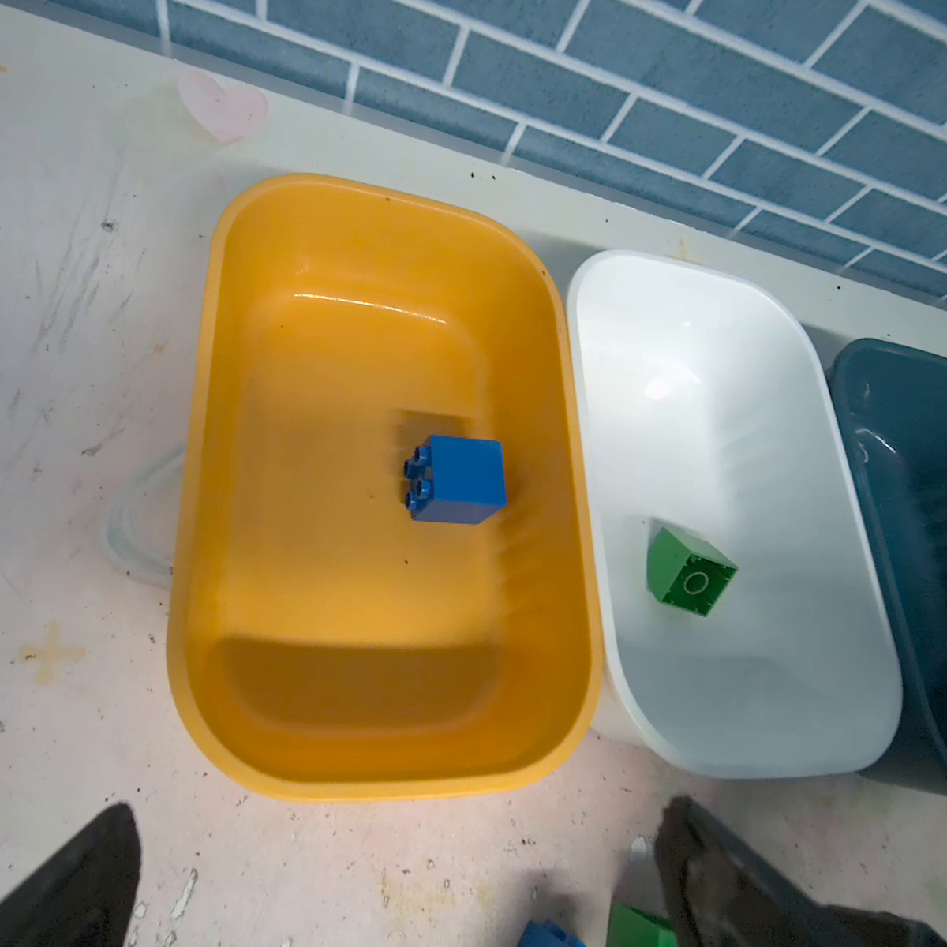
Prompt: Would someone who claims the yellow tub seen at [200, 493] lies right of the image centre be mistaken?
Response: yes

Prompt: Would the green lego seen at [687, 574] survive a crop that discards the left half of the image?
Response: yes

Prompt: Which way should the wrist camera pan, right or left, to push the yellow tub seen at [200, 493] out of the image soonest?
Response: right

